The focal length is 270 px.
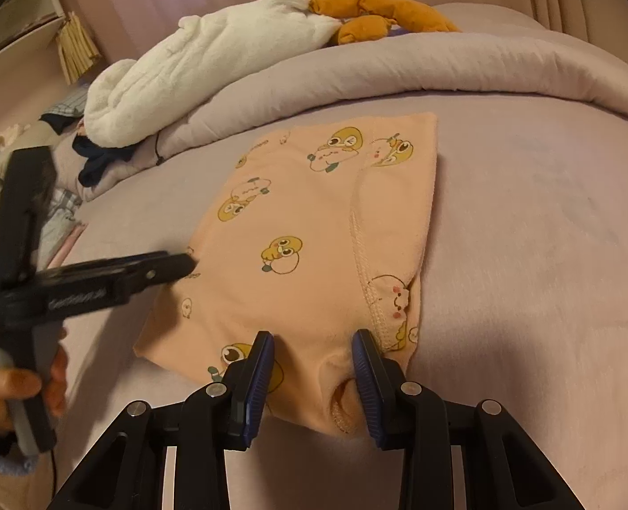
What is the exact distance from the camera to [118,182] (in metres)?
0.574

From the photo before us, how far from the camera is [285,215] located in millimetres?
174

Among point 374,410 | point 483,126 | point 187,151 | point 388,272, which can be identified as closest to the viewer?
point 374,410

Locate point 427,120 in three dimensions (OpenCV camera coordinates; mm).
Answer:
(82, -99, 173)

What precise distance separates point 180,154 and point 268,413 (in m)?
0.498

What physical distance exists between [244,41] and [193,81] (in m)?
0.105

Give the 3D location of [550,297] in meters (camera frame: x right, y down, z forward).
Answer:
(0.130, 0.021, 0.108)

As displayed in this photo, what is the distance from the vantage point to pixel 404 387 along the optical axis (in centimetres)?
7.4

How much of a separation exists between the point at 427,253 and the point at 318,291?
70 mm

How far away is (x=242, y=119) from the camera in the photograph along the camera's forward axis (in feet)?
1.218

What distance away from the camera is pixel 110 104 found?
0.344m

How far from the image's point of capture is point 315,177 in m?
0.189

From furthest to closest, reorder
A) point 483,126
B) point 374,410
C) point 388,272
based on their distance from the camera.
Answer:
point 483,126, point 388,272, point 374,410

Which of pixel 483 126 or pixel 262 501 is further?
pixel 483 126

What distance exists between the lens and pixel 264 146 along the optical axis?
0.247 m

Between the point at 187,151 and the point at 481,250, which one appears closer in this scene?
the point at 481,250

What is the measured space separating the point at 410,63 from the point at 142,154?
0.516m

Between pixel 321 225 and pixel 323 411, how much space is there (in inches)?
3.91

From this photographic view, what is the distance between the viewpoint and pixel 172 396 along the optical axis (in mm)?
147

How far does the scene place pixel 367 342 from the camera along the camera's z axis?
100 mm

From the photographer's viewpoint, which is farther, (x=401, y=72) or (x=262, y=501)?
(x=401, y=72)

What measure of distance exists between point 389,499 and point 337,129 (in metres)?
0.244

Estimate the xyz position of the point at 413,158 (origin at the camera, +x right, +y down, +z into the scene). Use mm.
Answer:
(63, -62, 160)
